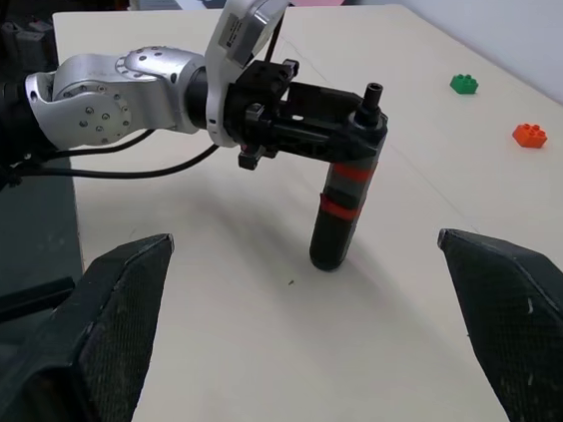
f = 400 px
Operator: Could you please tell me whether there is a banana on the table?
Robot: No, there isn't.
Operator: the depth at pixel [99, 144]? Roughly is fine.
Robot: 29 cm
Operator: How far back from the lens is the point near [344, 200]? Roughly is fine.
Robot: 28 cm
Operator: closer to camera: pixel [167, 111] or pixel [81, 185]?
Robot: pixel [167, 111]
Operator: How far back from the lens is pixel [78, 93]? Roughly is fine.
Robot: 27 cm
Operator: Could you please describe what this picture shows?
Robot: A white and black robot arm is gripping a dark cylindrical object with red bands above a pale tabletop, with a small green brick and a small orange brick farther back.
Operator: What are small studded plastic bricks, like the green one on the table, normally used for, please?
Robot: Building toy models.
